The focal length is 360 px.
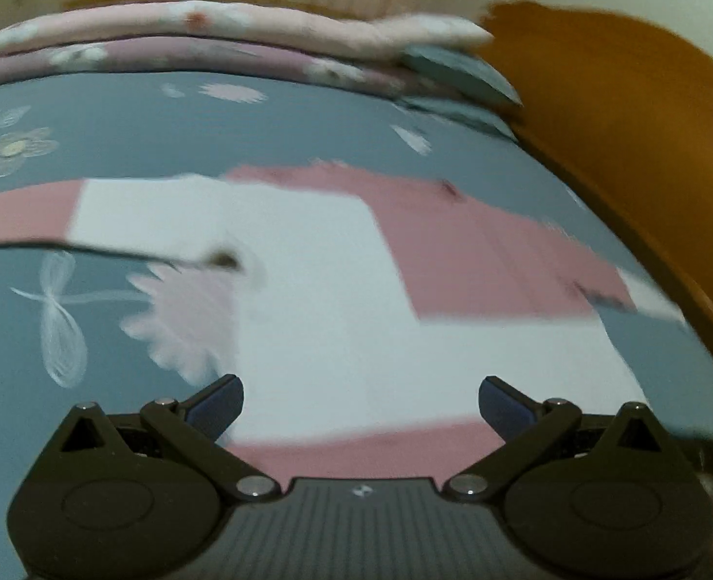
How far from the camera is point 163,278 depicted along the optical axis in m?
0.269

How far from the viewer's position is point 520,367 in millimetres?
306

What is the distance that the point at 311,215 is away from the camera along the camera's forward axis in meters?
0.384

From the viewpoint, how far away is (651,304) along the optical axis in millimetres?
523

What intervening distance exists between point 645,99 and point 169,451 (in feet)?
3.830

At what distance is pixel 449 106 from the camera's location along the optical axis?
1006 mm

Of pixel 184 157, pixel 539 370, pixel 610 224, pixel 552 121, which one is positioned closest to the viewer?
pixel 539 370

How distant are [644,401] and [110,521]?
48.6 cm

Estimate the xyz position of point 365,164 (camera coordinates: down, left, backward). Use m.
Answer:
(-0.196, -0.014, -0.542)

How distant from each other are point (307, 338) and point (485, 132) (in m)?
1.063

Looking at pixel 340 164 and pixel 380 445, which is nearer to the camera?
pixel 380 445

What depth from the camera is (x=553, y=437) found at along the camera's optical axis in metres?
0.071

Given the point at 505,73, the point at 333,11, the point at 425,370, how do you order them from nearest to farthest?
1. the point at 425,370
2. the point at 505,73
3. the point at 333,11

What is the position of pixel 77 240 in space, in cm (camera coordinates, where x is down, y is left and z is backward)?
(-4.5, 25.3, -25.4)

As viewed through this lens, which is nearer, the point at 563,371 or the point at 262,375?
the point at 262,375

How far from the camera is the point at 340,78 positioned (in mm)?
909

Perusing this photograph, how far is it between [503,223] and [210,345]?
0.454 m

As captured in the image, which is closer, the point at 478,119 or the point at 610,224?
the point at 610,224

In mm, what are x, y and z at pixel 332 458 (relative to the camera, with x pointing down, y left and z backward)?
(102, 15, -203)

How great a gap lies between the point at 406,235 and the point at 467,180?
1.013ft

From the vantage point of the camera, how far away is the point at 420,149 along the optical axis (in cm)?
67.8

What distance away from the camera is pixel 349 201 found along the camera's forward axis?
42.9cm

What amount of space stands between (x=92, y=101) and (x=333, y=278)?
655 mm
